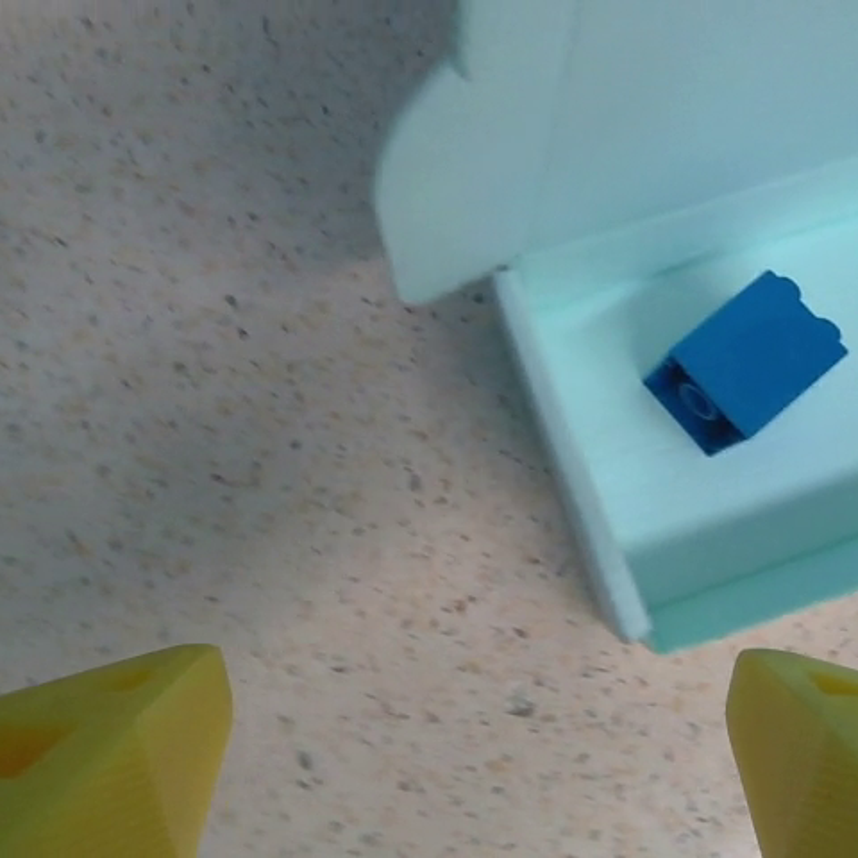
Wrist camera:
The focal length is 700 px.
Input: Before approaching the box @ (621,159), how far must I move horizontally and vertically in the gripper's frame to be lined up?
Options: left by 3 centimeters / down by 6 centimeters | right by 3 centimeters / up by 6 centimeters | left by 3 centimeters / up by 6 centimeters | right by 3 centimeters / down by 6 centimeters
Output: right by 3 centimeters / up by 6 centimeters
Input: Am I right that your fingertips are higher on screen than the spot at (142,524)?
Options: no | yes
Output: no
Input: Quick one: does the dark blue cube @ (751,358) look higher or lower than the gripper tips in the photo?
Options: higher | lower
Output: higher
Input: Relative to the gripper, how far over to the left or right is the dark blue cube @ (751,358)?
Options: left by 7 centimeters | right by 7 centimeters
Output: right by 7 centimeters
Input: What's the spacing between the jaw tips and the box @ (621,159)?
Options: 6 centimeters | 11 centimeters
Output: 11 centimeters
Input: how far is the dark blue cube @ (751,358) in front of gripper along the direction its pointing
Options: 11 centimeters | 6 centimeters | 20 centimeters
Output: 11 centimeters
